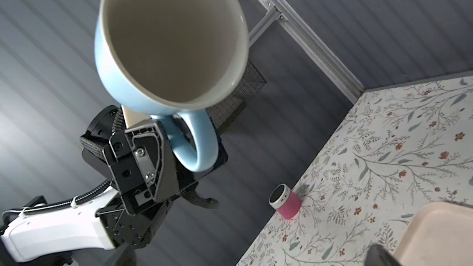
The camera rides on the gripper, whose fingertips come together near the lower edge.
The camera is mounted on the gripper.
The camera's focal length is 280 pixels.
1. In which lateral direction, left or right, does the blue handle sit relative to the gripper?
left
2. Find the depth of the blue handle. (in cm) Don't use digits.
seventeen centimetres
